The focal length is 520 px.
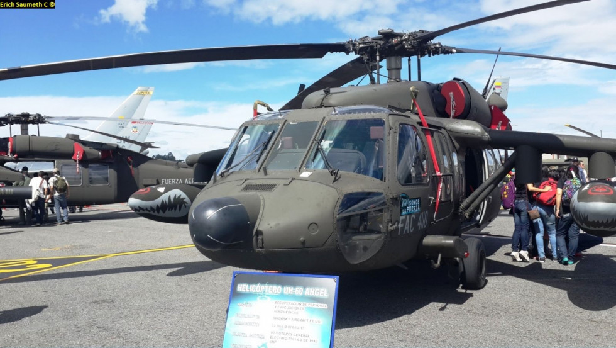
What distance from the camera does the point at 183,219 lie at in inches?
259

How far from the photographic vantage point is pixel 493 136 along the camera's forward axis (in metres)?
6.88

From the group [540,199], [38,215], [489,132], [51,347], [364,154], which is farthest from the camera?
[38,215]

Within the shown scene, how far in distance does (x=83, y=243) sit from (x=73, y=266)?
2.96m

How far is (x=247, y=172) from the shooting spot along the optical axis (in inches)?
221

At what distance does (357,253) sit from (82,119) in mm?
11434

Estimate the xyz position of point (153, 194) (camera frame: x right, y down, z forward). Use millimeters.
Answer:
(-1912, 257, 6391)

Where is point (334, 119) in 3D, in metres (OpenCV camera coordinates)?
(0.30, -0.62, 5.91)

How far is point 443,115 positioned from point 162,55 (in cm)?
416

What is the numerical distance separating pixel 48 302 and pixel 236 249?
2957mm

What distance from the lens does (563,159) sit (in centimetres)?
3375

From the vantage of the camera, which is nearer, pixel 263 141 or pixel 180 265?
pixel 263 141

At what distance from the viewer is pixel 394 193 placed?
527 centimetres

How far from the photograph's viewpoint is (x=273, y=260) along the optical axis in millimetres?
4676

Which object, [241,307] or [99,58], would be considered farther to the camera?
[99,58]

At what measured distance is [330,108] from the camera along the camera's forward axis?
618 centimetres

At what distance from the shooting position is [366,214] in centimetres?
493

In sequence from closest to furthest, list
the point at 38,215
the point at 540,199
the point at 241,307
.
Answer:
the point at 241,307 → the point at 540,199 → the point at 38,215

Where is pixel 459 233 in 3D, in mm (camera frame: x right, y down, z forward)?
(2112, 831, 7176)

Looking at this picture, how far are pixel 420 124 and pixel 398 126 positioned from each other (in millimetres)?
719

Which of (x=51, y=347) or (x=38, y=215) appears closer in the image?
(x=51, y=347)

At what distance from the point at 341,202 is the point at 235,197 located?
99 centimetres

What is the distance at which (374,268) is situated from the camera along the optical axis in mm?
5141
